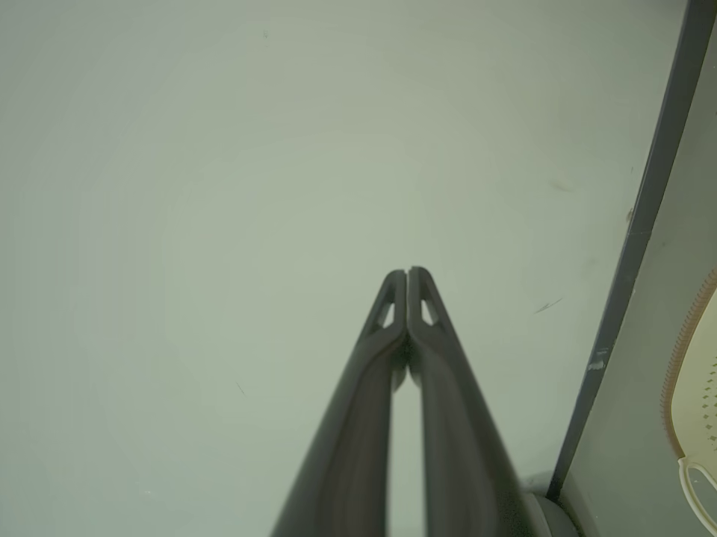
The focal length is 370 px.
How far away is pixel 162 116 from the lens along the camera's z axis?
445 millimetres

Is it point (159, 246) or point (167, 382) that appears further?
point (167, 382)

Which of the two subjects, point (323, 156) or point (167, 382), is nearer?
point (323, 156)

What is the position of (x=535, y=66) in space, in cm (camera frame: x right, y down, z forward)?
(22.9, -26.3, 45.0)

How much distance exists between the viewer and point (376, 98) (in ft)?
1.507

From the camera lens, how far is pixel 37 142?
0.452 metres

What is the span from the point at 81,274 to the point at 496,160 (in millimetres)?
599

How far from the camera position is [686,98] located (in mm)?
443

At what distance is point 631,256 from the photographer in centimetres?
58.1

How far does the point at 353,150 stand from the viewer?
0.483m

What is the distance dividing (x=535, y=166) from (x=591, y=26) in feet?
0.597

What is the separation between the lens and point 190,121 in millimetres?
452

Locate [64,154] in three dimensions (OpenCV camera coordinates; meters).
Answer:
(-0.355, -0.139, 0.461)

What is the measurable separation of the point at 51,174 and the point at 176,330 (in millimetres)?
260

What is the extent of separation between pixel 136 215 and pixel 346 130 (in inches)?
11.73

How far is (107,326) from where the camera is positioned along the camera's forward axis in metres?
0.570

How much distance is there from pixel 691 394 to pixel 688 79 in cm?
41.1

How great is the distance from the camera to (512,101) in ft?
1.549

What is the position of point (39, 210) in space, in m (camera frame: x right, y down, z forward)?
(-0.407, -0.074, 0.489)

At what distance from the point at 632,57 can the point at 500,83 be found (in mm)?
185

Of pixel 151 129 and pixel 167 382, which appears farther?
pixel 167 382
